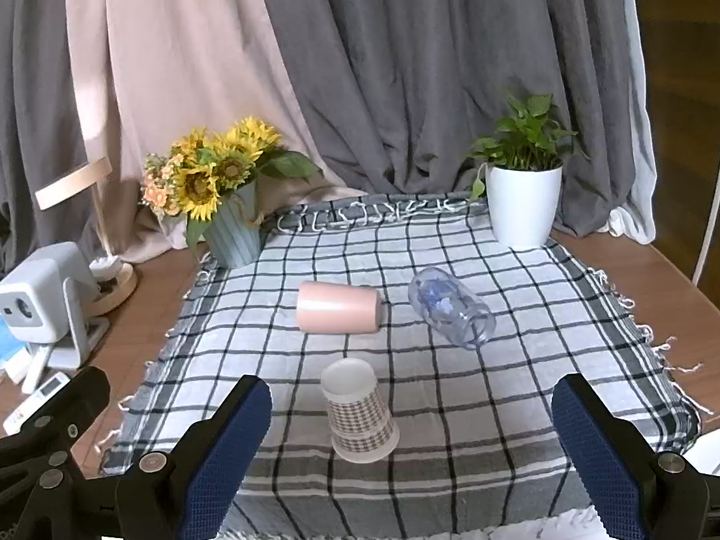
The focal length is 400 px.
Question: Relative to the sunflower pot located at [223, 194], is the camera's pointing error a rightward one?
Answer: yes

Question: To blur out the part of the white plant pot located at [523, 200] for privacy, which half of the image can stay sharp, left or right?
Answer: left

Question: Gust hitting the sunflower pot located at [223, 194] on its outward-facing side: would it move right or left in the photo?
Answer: right

